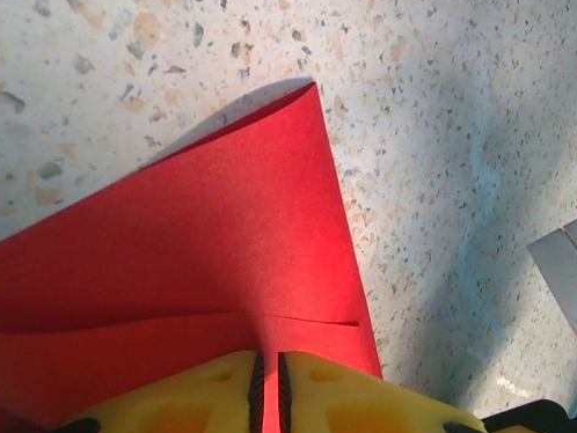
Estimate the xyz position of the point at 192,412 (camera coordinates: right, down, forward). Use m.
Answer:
(-0.015, 0.030, 0.069)

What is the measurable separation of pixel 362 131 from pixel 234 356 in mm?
58

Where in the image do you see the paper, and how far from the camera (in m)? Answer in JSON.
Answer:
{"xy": [183, 266], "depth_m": 0.073}

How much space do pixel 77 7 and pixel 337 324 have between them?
0.086m

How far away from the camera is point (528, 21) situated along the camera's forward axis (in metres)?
0.162

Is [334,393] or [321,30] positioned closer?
[334,393]

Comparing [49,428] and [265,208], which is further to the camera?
[265,208]

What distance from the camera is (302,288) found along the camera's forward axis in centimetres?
9.7

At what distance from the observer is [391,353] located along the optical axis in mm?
137

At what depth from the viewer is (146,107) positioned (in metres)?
0.069

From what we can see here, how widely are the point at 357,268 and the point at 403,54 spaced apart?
5.5 centimetres

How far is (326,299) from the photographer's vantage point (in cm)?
10.4

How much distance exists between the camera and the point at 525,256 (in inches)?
7.99

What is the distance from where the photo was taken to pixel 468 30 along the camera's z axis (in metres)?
0.134

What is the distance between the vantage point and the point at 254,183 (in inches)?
3.23

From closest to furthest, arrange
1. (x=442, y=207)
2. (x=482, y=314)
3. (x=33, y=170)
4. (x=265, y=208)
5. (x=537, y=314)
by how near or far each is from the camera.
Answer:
(x=33, y=170), (x=265, y=208), (x=442, y=207), (x=482, y=314), (x=537, y=314)

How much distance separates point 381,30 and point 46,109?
0.077 meters

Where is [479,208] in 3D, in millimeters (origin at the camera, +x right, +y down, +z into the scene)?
(66, -3, 161)
